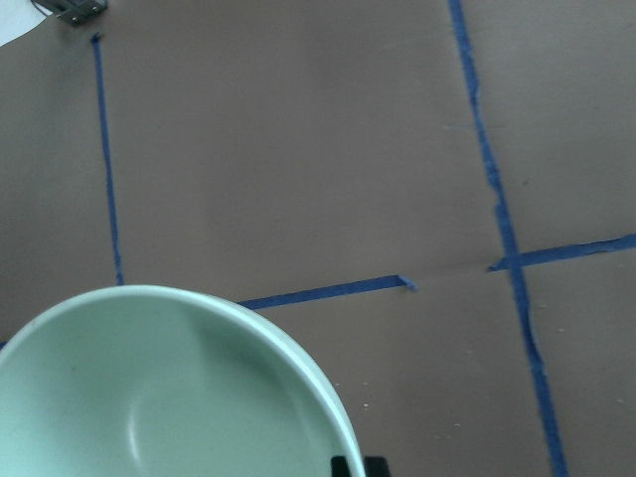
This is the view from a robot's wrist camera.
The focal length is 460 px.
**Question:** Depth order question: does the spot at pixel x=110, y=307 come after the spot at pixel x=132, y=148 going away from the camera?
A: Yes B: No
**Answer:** B

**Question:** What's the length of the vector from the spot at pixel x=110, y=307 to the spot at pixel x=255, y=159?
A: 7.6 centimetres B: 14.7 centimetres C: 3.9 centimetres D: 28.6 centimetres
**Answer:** D

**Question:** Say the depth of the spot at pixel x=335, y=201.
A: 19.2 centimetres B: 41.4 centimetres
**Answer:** B

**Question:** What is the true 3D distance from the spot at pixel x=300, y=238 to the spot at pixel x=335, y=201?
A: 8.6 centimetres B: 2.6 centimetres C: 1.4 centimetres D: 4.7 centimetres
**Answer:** D

